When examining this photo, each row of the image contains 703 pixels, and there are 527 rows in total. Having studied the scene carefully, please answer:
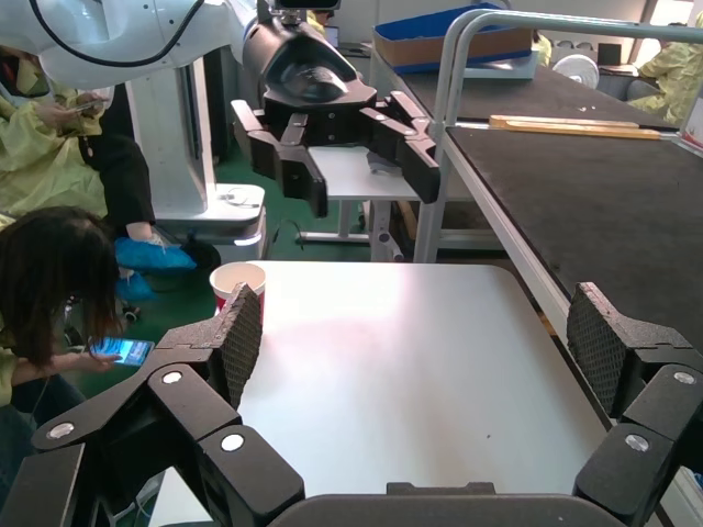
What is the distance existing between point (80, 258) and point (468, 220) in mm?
948

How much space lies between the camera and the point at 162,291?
217.9 cm

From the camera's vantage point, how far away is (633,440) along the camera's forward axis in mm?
78

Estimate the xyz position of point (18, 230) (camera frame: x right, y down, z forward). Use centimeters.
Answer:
(-67.6, -6.8, 101.1)

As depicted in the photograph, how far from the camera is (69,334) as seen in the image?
1179mm

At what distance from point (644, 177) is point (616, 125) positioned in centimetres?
36.7

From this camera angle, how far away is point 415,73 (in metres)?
1.736

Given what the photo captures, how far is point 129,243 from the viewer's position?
1.828 metres

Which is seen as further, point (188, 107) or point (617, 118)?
point (188, 107)

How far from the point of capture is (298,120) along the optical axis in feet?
1.029

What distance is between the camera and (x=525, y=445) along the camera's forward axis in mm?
628

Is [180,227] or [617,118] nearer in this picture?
[617,118]

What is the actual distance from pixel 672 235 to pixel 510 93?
950 millimetres

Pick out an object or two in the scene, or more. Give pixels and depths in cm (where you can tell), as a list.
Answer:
- paper cup [237, 280]
- white side table [397, 362]: 76.4 cm

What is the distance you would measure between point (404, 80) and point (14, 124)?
4.010 ft

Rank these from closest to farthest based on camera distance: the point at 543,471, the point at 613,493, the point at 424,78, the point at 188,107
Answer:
the point at 613,493 → the point at 543,471 → the point at 424,78 → the point at 188,107

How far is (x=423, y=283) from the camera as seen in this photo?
0.944 metres

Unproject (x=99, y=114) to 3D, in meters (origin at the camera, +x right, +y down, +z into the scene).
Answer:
(-0.861, -0.510, 1.694)
